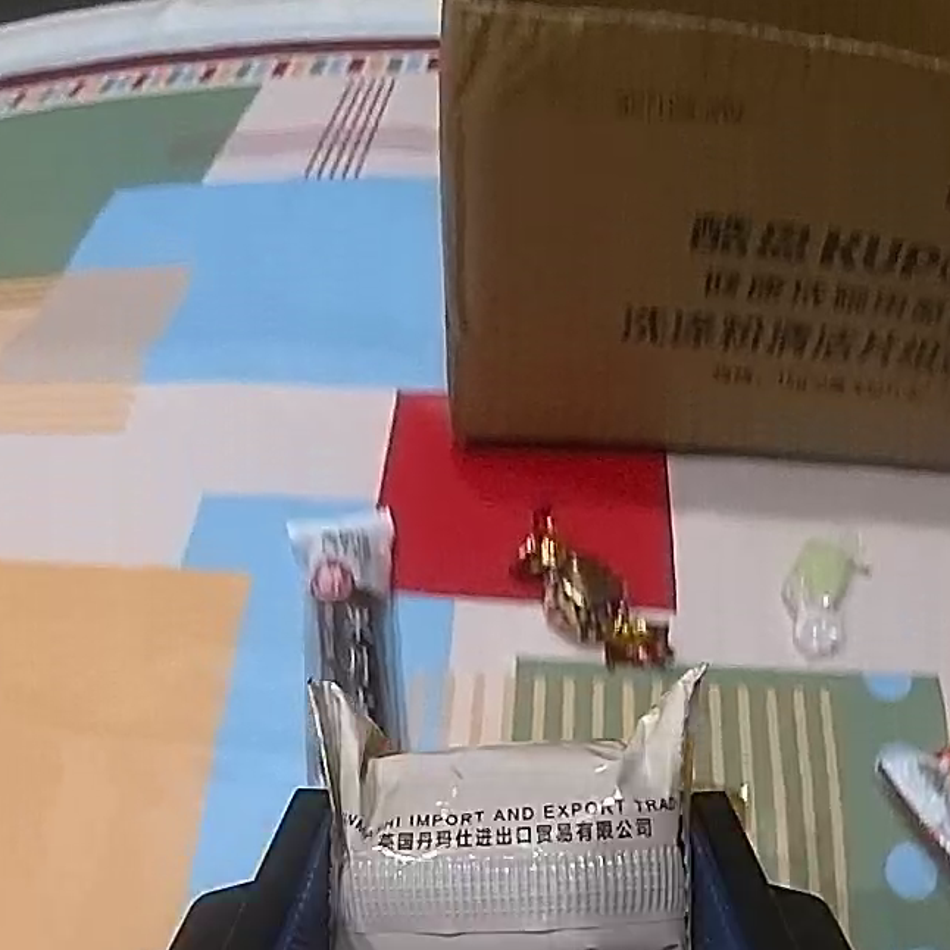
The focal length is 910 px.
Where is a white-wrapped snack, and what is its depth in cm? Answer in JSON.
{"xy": [490, 869], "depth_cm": 9.9}
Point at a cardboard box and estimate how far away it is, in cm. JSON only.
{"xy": [768, 193], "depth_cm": 21.9}
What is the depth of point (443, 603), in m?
0.276
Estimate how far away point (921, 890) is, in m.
0.226
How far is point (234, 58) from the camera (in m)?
0.510
